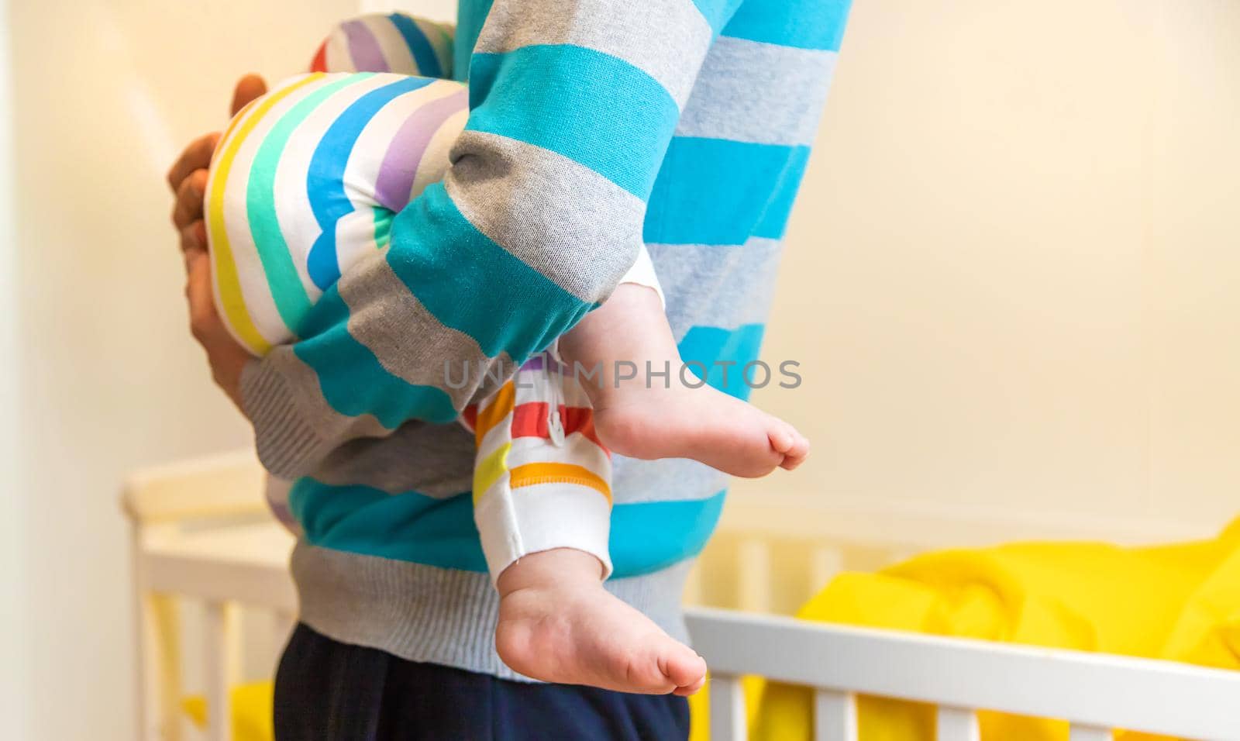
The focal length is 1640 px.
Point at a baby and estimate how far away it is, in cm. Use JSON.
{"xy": [532, 422], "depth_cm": 80.0}
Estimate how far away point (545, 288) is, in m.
0.718
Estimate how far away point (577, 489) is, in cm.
79.6
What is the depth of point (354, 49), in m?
1.015
